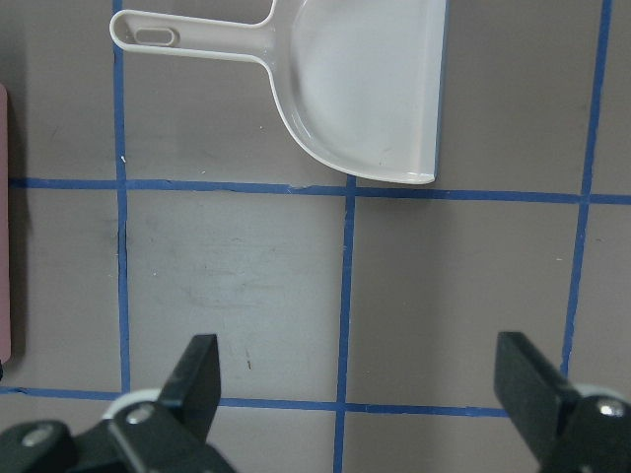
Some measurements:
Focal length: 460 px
[request] Looking at this photo, what's the depth of pixel (514, 409) (centimetres)?
[reply] Roughly 13.4 cm.
[request] From the camera, how far is pixel (537, 193) (centimetres)?
[reply] Roughly 46.8 cm.
[request] Now find how far pixel (188, 441) is from pixel (510, 118). Give it in centimetres.
[reply] Roughly 45.3 cm.
[request] Work out how far pixel (466, 160) is from the camera's viewpoint. Give it in centimetres.
[reply] Roughly 46.5 cm.
